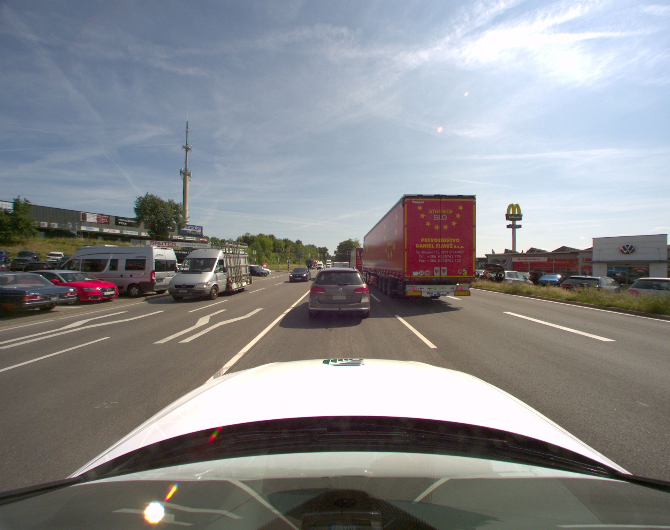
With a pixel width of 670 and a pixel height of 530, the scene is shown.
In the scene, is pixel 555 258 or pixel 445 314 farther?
pixel 555 258

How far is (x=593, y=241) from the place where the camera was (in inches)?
964

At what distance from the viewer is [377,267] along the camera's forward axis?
48.1ft

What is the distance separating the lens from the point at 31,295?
8088 mm

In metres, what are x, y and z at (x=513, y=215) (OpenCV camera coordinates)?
(32.20, -8.77, 46.43)

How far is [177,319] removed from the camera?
7.56 meters

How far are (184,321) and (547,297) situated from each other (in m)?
13.9

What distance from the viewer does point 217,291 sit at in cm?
1231

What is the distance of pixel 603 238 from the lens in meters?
24.1

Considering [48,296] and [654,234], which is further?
[654,234]

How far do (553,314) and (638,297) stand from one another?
286 cm

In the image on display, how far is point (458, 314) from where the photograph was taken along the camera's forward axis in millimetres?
7568

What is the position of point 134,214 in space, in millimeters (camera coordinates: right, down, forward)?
(-44940, -10456, 54821)

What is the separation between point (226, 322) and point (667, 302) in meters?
12.6

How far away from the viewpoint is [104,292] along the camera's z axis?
37.0ft

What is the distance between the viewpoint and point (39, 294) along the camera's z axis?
8.27 meters

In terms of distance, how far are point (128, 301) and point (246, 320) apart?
305 inches

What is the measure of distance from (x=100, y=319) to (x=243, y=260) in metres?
7.98

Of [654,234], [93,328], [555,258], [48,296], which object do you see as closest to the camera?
[93,328]

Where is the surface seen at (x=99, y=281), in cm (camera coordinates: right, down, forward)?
(-1111, 83, 1159)

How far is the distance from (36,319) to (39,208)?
242 ft

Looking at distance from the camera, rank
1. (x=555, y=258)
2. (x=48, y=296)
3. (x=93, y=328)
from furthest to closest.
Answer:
(x=555, y=258)
(x=48, y=296)
(x=93, y=328)
